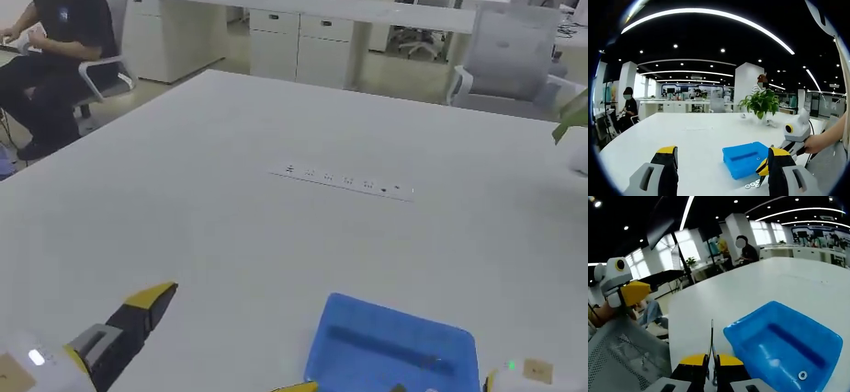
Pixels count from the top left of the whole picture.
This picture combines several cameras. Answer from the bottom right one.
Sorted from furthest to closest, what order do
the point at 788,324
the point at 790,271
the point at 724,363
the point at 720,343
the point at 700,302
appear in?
the point at 790,271, the point at 700,302, the point at 720,343, the point at 788,324, the point at 724,363

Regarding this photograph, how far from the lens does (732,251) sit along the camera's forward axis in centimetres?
440.4

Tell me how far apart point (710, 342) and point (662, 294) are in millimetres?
4287

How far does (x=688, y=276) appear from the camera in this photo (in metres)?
0.963

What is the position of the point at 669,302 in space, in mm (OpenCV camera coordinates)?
(-280, 47, 545)

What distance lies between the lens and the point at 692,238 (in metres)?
3.846

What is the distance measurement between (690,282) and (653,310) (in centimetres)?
47.0

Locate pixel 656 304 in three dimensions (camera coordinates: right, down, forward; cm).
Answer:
(-65.7, 10.5, 96.1)

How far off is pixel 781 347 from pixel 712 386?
0.131 m

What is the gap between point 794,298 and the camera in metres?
0.262

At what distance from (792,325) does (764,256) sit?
319.7cm

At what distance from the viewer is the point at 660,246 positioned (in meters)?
3.430

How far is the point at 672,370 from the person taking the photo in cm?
15.0

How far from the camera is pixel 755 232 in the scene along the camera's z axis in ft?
14.314

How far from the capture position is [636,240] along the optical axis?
261.2 centimetres

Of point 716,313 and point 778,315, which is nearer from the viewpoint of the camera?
point 778,315

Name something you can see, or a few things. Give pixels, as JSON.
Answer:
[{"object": "tweezers", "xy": [712, 336]}]

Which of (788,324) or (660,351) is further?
(660,351)
